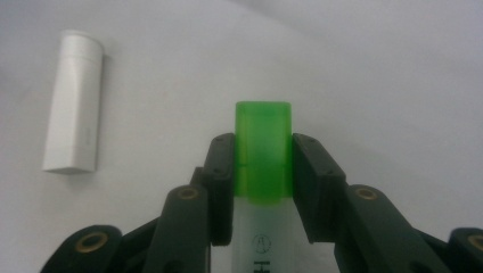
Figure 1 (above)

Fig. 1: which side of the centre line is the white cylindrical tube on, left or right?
left

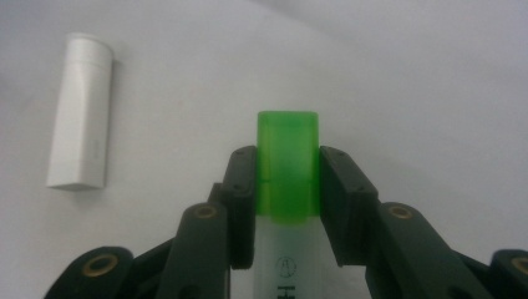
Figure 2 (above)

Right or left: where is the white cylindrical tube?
left

